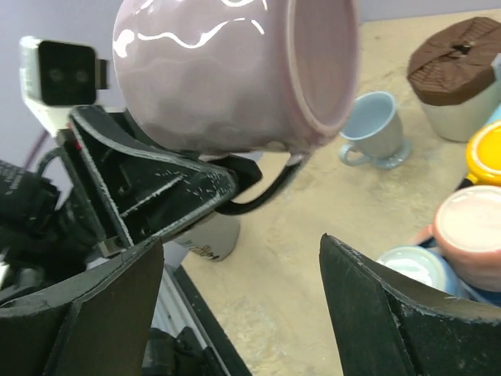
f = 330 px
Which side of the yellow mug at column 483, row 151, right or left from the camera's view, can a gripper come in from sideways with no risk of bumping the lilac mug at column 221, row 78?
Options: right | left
right
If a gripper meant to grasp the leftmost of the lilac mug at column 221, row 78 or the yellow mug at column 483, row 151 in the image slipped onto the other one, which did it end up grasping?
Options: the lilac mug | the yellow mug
the yellow mug
